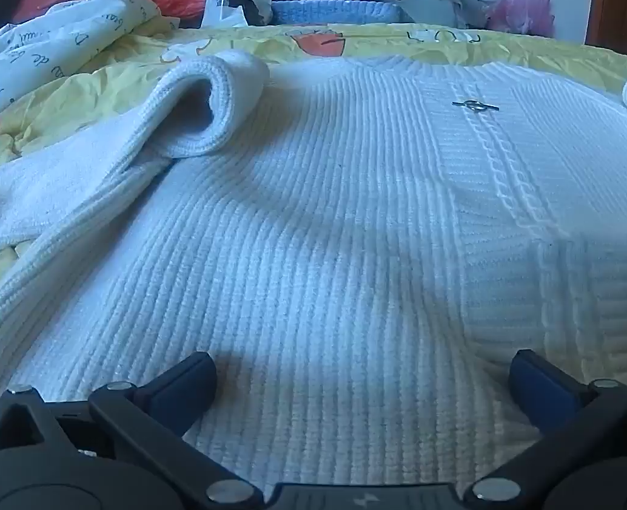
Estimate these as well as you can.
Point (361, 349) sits 5.8 in from the camera.
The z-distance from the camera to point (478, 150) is 9.9 in.
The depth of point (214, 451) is 4.7 in.
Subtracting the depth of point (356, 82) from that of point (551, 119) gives -2.7 in.
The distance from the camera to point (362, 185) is 9.1 in.
